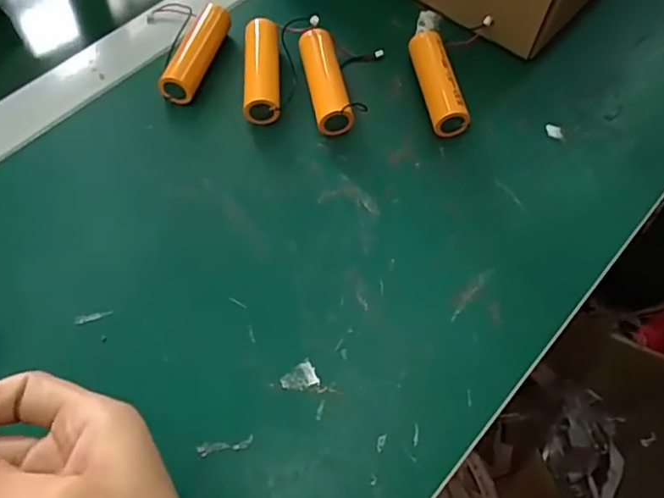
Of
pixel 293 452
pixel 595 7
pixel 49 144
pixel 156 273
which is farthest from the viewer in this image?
pixel 595 7

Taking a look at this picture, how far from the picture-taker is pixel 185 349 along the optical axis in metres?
0.300

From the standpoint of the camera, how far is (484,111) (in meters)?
0.394

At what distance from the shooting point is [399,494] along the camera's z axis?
0.275 metres

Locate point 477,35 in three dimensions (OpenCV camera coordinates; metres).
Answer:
(0.099, -0.145, 0.419)

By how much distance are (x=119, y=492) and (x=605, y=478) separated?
2.556ft

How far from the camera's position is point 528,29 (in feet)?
1.301

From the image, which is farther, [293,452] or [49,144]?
[49,144]

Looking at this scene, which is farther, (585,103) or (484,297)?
(585,103)

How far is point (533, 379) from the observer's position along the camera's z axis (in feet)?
2.842

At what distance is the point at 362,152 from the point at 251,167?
67 millimetres

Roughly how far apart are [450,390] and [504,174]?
0.139 meters

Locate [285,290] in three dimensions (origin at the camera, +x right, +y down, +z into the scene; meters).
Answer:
(-0.024, 0.022, 0.320)

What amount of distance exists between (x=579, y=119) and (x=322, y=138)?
166 mm

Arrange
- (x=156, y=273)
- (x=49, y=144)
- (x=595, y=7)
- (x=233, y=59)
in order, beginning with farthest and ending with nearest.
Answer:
(x=595, y=7) > (x=233, y=59) > (x=49, y=144) > (x=156, y=273)

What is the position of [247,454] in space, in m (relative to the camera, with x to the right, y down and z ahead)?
(-0.039, 0.095, 0.280)

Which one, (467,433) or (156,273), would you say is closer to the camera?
(467,433)

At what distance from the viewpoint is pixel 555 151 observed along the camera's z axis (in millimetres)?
379

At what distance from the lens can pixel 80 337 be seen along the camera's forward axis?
11.83 inches

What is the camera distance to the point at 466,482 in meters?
0.764

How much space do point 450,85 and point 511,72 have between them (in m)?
0.064

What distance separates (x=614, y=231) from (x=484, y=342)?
10.9 centimetres

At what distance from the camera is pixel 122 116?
1.223ft
